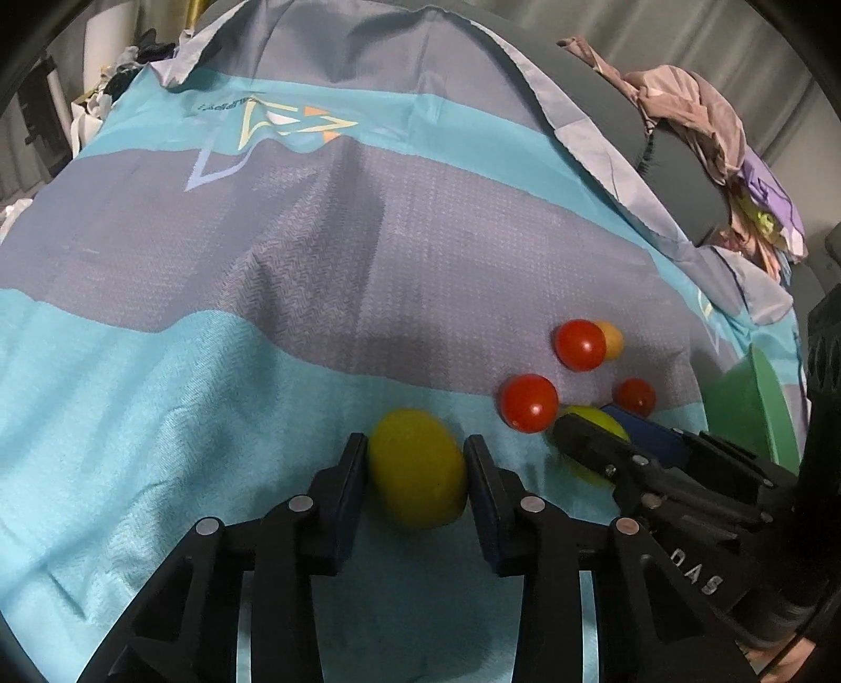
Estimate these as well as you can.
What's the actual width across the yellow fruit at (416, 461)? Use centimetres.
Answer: approximately 3.1 cm
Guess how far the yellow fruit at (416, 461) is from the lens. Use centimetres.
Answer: approximately 9.9 cm
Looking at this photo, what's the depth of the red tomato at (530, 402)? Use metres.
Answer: approximately 0.137 m
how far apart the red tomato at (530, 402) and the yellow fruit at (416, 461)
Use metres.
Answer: approximately 0.064 m
